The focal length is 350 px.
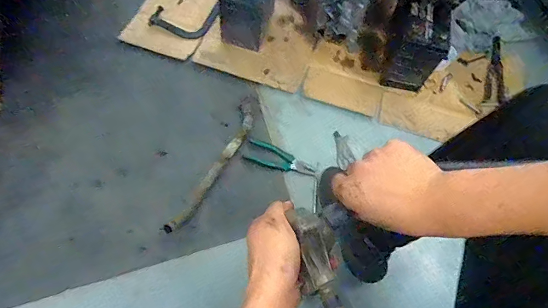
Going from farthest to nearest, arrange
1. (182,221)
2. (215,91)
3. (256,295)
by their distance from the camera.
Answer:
(215,91) → (182,221) → (256,295)

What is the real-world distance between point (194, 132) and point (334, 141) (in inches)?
15.42

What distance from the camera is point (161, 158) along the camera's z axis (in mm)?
952

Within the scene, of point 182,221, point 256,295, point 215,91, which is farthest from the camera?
point 215,91

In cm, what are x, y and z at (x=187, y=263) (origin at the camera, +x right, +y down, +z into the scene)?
(-22.7, 28.8, 92.8)

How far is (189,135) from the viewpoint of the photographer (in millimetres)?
980

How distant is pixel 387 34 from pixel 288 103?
33.5 centimetres

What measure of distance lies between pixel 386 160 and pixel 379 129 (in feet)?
2.194

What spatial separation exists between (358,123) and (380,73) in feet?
0.604

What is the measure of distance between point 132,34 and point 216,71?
12.07 inches

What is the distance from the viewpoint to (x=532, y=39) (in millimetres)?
1132

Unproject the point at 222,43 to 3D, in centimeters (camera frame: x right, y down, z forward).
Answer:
(-16.0, -34.0, 109.2)

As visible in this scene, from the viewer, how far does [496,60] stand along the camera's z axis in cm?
110.4

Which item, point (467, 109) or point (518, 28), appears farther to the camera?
point (518, 28)

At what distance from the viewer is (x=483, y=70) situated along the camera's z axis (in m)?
1.085

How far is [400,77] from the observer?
3.439 ft

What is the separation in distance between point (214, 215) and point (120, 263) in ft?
0.857

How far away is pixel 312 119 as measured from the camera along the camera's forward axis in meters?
1.027

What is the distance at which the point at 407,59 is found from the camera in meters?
1.010

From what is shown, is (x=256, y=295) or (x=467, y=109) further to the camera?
(x=467, y=109)

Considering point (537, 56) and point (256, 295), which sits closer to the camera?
point (256, 295)

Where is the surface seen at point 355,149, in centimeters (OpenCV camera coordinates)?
(22.5, -1.3, 98.2)

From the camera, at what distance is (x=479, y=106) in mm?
1037
